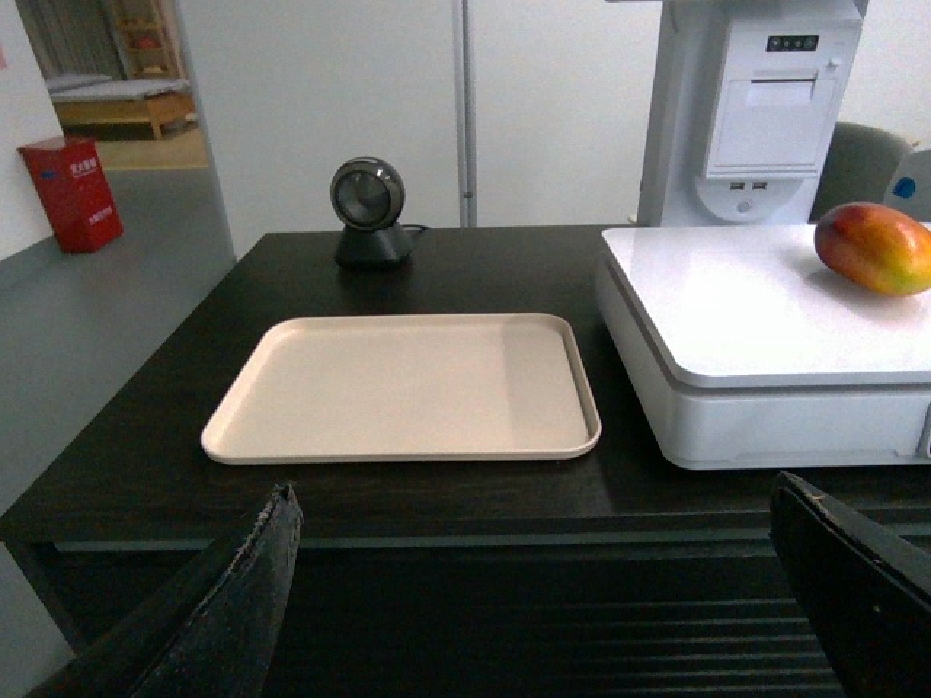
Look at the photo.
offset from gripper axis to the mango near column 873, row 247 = 28.2 cm to the right, then 7.5 cm down
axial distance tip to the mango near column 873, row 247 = 33.3 cm
